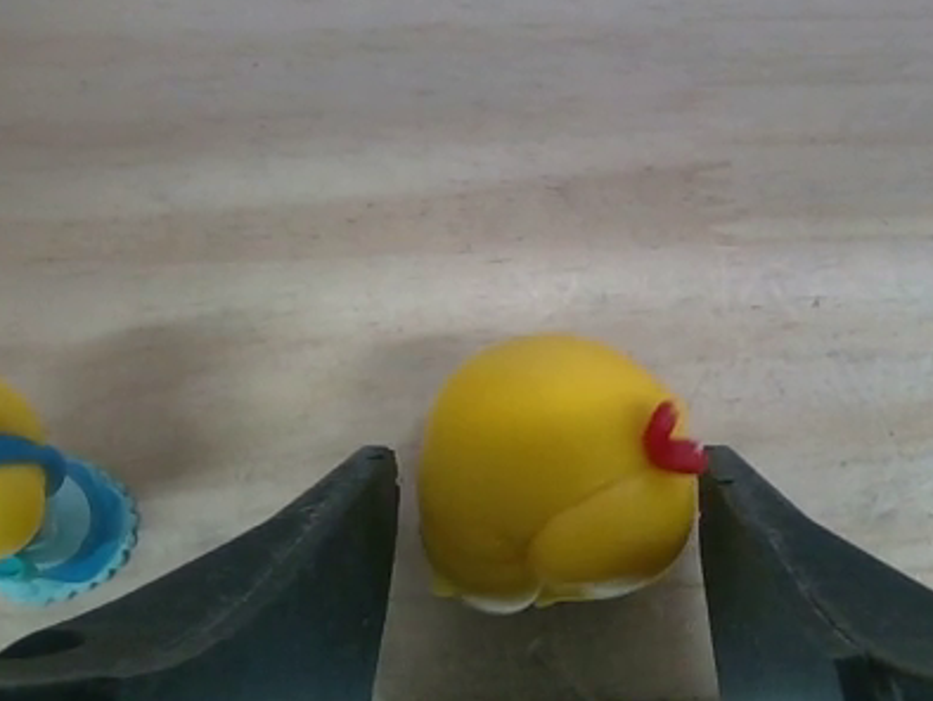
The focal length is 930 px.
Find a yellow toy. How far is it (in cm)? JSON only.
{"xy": [562, 465], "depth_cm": 12.2}
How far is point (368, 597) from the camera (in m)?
0.128
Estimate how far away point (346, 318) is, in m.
0.170
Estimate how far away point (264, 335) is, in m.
0.168
